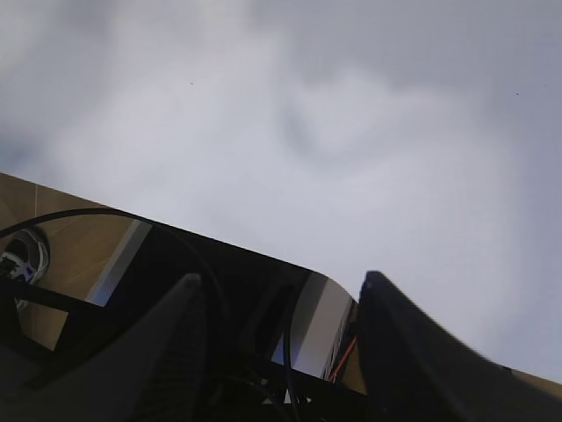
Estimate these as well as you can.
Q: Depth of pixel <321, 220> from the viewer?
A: 0.287 m.
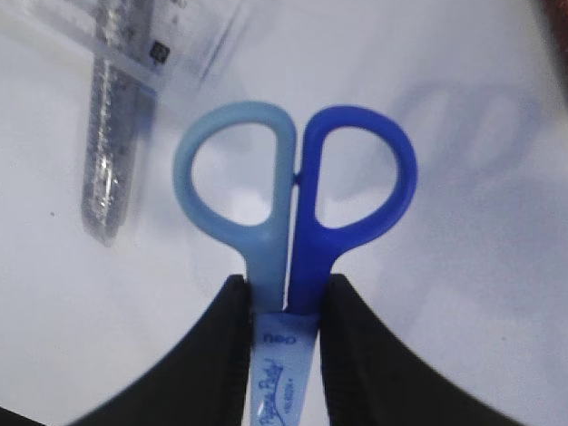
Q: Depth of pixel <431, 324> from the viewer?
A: 0.191 m.
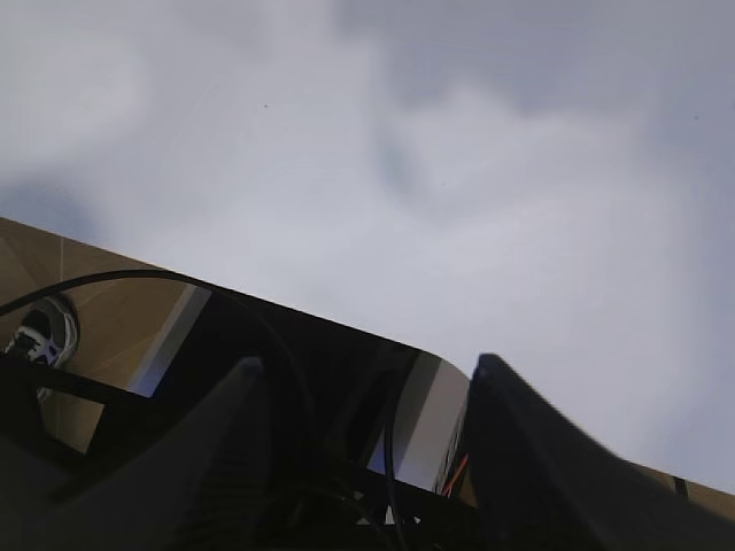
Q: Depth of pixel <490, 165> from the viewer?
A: 0.260 m.
